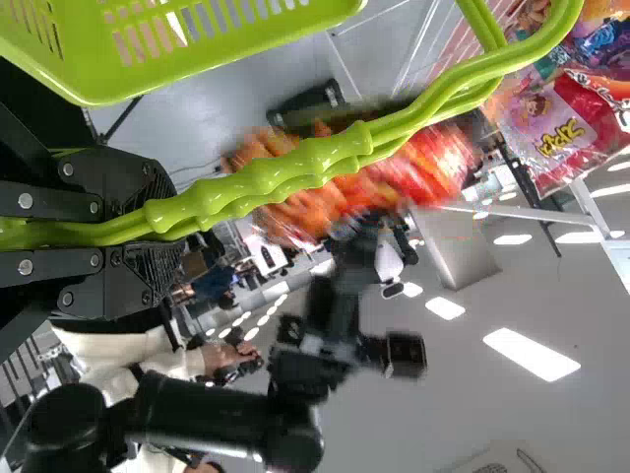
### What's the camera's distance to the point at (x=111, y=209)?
158 millimetres

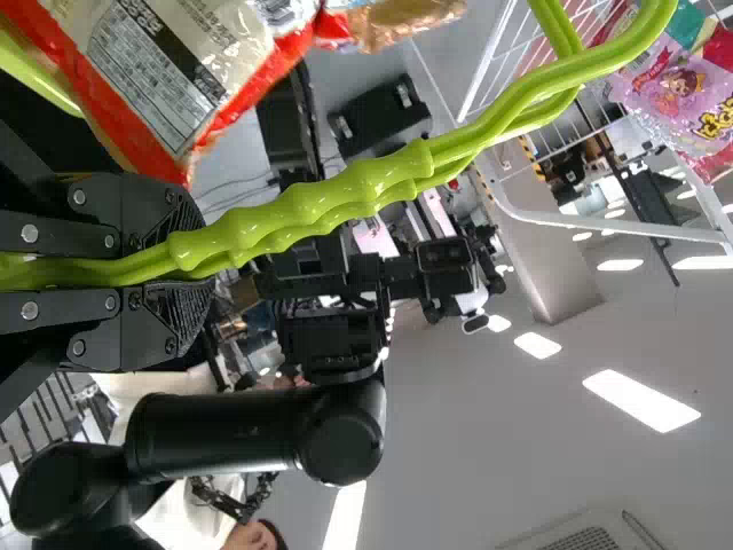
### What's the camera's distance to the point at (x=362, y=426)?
371 millimetres

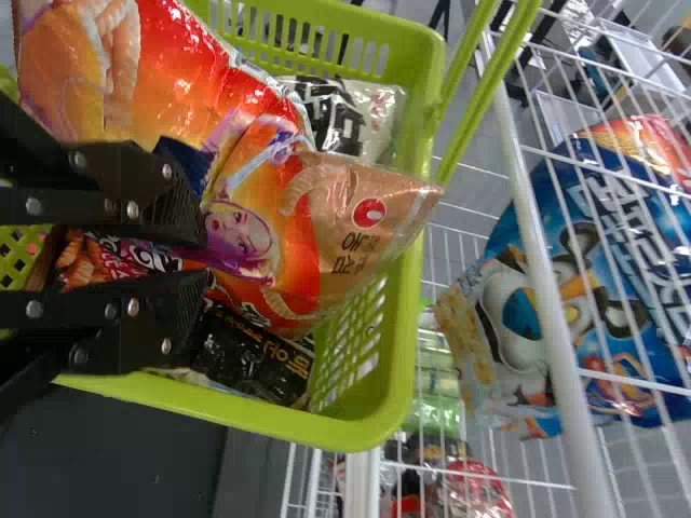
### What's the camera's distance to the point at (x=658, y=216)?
354 millimetres

